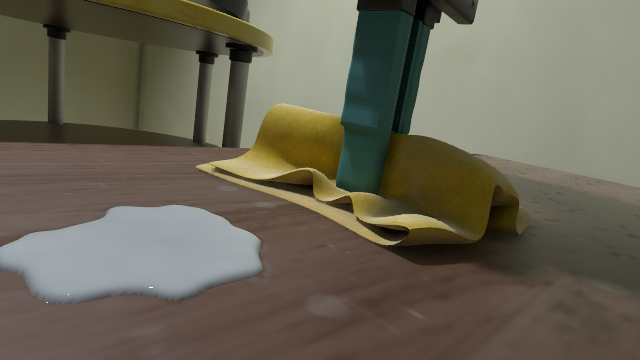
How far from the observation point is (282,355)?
8.0 cm

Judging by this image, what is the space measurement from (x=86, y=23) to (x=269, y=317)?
70.5cm

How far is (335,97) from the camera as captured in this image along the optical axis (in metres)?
1.063

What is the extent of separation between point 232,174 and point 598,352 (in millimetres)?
181

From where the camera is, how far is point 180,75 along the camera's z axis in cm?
167.9

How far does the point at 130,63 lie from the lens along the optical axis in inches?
75.53

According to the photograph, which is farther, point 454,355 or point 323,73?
point 323,73

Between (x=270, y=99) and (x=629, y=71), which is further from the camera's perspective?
(x=270, y=99)

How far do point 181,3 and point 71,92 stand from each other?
1682 millimetres

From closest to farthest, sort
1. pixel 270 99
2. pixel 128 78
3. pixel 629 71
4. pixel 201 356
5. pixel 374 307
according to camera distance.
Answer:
1. pixel 201 356
2. pixel 374 307
3. pixel 629 71
4. pixel 270 99
5. pixel 128 78

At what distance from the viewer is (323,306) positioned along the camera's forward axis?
10.1 cm

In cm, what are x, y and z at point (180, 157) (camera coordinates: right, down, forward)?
(-9.4, -1.5, 26.0)

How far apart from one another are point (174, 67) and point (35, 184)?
1.716 meters

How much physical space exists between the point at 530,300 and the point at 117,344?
0.119m

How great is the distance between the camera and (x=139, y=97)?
1.989 m

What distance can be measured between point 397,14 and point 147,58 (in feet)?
6.577

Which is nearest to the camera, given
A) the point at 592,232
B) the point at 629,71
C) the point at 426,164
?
the point at 426,164

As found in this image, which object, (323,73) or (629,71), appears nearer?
(629,71)

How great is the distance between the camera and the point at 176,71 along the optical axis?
1.704m

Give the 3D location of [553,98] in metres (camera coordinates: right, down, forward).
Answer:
(0.421, -0.147, 0.700)

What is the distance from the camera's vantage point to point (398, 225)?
0.146 metres

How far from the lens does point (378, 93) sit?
19.8 cm

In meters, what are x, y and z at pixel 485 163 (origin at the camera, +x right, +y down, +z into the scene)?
(0.074, -0.007, 0.173)
